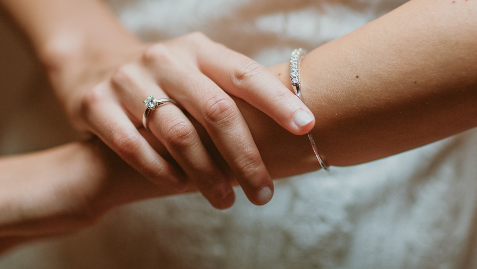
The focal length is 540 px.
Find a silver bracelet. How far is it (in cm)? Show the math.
Pixel: (297, 90)
Opposite edges: (293, 50), (322, 168)
Size in the image = √((322 − 293)² + (168 − 50)²) = 122 px
Actual size ≈ 6.2 cm
Distance from the camera = focal length × actual size / size in the image = 540 × 6.2 / 122 = 27.4 cm
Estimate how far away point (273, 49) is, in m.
0.357
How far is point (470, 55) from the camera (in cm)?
23.6
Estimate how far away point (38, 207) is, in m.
0.322
